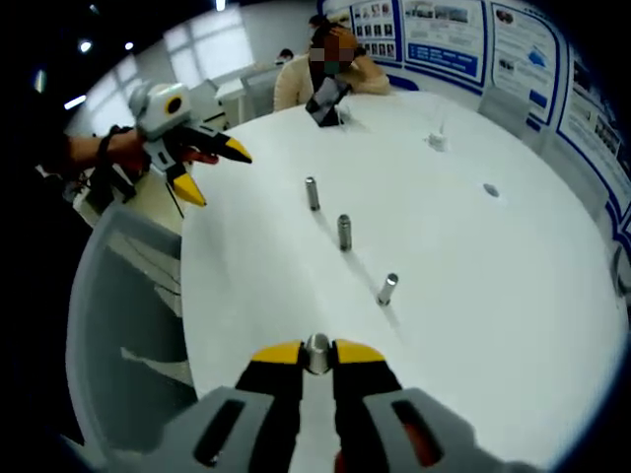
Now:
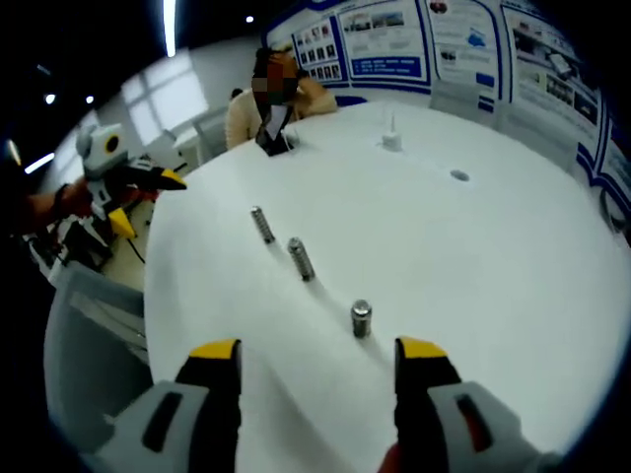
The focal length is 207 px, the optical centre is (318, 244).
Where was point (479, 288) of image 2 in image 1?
[482, 294]
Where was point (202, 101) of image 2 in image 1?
[249, 57]
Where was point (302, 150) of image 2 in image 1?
[352, 127]
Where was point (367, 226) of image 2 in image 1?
[403, 216]
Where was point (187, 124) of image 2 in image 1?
[231, 76]
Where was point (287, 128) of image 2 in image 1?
[340, 104]
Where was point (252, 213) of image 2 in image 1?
[306, 183]
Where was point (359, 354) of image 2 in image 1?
[380, 318]
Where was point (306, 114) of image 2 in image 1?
[357, 90]
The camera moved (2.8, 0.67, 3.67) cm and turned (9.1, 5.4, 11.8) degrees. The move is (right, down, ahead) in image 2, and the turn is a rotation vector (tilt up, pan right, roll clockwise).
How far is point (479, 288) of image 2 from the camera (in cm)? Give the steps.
Same point in image 1: (482, 294)
Lens distortion: too large to triangulate
Depth by eye ≈ 17.5 cm
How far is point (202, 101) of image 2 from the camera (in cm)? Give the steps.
Same point in image 1: (249, 57)
Lens distortion: too large to triangulate
Depth by eye ≈ 295.9 cm
